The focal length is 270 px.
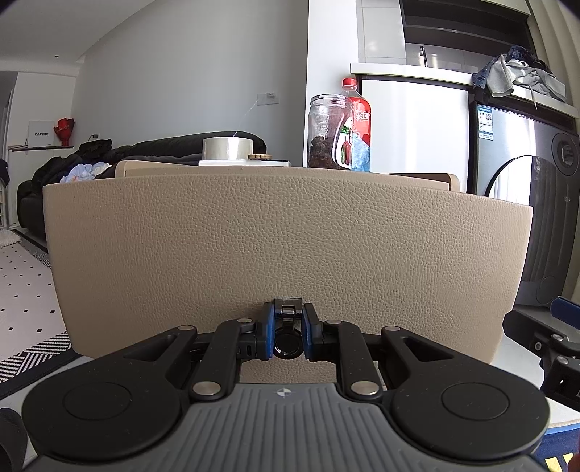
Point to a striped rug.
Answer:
(32,356)

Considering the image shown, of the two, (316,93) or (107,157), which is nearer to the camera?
(316,93)

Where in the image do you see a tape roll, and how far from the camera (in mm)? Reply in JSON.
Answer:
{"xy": [228, 149], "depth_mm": 424}

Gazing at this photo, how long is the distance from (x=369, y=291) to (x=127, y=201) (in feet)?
0.525

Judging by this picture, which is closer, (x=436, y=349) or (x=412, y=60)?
(x=436, y=349)

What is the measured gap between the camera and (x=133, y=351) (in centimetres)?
7.3

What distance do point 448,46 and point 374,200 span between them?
6.202 feet

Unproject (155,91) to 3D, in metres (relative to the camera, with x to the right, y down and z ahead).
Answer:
(-1.254, -1.453, 2.074)

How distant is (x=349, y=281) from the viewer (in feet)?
0.510

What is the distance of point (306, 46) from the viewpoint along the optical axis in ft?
4.951

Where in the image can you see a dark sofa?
(53,172)

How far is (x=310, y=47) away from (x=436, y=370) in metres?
1.453

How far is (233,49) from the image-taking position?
5.561ft

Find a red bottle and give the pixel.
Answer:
(358, 138)

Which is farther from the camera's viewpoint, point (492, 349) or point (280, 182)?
point (492, 349)

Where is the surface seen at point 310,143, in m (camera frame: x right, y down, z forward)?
(0.031, -0.131, 0.340)

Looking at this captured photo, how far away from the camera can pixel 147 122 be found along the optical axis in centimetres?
218.0

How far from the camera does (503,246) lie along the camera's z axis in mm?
150

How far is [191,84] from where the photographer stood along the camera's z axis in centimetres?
190.9

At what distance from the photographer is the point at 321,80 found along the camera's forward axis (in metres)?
1.122

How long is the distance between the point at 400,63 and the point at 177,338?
64.72 inches

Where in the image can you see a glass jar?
(326, 134)
